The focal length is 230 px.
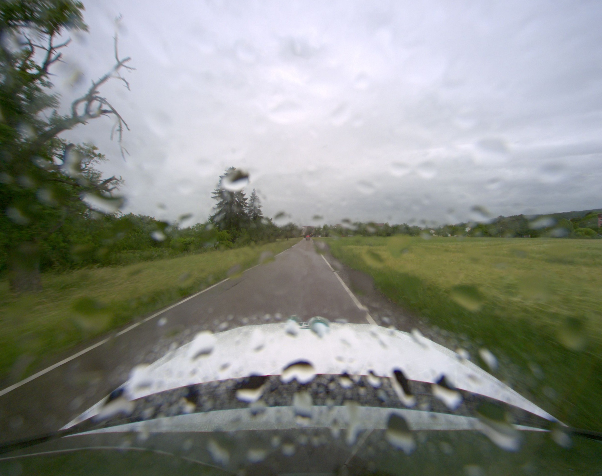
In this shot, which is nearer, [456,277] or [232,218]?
[456,277]

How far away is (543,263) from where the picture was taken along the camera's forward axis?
717 cm

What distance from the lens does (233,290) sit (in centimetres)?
668

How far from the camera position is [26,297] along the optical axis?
5.46 metres

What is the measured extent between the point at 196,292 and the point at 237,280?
68.3 inches

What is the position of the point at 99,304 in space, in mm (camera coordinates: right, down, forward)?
(-3641, 1179, 3980)

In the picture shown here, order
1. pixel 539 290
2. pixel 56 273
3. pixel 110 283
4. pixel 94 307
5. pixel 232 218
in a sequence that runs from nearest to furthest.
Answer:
pixel 539 290
pixel 94 307
pixel 110 283
pixel 56 273
pixel 232 218

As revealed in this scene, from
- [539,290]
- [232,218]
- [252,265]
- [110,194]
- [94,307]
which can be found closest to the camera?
[539,290]

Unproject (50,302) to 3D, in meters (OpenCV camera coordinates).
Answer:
(-6.27, 1.61, 5.55)

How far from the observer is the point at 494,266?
6966mm

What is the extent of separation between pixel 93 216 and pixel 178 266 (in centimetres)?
488

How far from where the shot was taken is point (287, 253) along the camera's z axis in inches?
890

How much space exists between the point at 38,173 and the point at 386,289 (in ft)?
33.5

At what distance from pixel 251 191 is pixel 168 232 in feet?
71.5

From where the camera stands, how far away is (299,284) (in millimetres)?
7390

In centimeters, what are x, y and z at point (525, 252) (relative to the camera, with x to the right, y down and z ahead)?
(1028, 72, 1053)

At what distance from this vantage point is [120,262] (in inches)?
627

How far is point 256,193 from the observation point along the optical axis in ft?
190

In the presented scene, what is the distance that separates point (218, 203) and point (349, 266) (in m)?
48.1

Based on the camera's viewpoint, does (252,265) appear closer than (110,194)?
No

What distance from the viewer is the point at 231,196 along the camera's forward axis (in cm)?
5097

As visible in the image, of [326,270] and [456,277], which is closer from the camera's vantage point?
[456,277]

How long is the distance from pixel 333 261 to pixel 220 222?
42.8 metres
